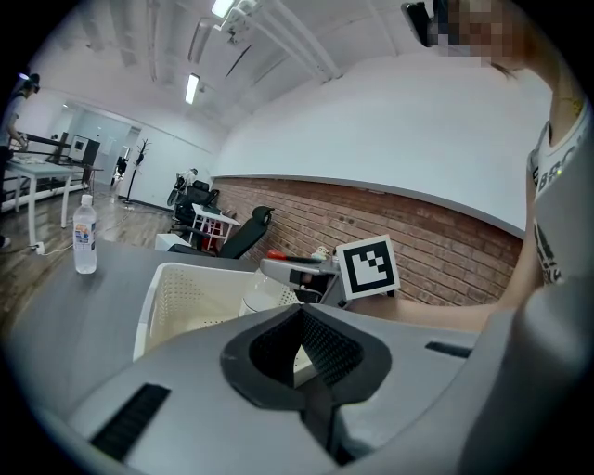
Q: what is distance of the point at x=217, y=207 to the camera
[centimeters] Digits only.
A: 286
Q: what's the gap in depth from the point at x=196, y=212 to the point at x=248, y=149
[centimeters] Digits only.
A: 54
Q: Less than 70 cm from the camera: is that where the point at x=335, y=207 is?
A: no
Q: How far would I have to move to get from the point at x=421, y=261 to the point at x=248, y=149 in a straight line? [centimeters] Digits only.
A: 258
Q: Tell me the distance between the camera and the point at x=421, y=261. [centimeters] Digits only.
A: 59
